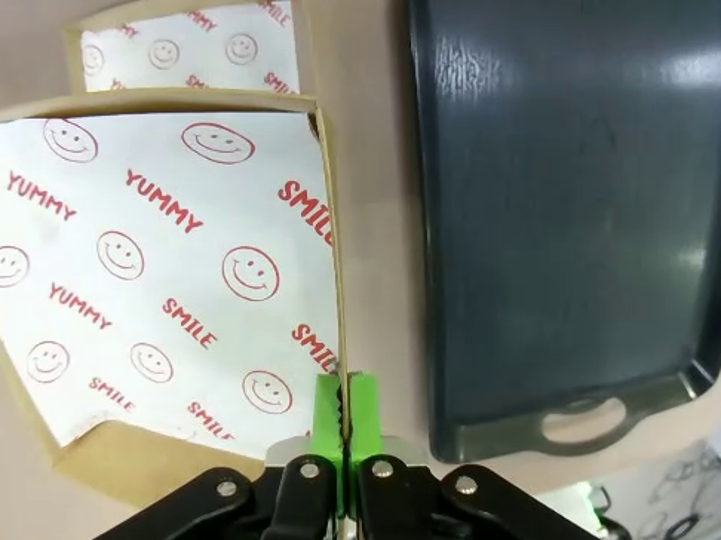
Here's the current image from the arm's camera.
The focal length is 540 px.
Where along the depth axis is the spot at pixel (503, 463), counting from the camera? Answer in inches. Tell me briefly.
Around 18.0 in.
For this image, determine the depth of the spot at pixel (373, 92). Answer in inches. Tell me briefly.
It's about 11.7 in away.
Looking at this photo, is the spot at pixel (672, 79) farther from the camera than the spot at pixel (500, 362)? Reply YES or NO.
NO
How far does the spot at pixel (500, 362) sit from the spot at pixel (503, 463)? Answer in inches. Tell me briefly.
They're about 4.8 in apart.
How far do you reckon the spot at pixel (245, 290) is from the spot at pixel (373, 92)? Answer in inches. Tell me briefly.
That's roughly 7.6 in.
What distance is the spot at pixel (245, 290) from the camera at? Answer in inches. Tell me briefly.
5.6 in from the camera.
